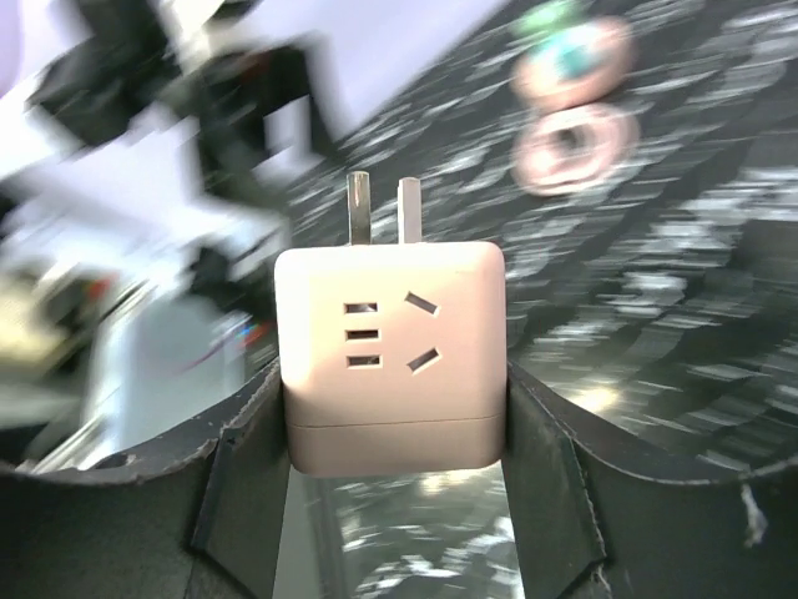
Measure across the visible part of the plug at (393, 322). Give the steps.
Real size ≈ 5.4 cm
Opposite edges: (278, 327), (504, 319)
Apparent size = sqrt((504 - 278)^2 + (327 - 319)^2) = 226 px
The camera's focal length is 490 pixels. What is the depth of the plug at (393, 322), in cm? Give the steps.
Depth = focal length * real size / apparent size = 490 * 5.4 / 226 = 11.7 cm
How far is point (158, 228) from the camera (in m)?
0.961
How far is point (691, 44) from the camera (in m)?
0.501
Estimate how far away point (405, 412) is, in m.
0.117
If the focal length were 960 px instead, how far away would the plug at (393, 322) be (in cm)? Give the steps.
Depth = focal length * real size / apparent size = 960 * 5.4 / 226 = 22.9 cm
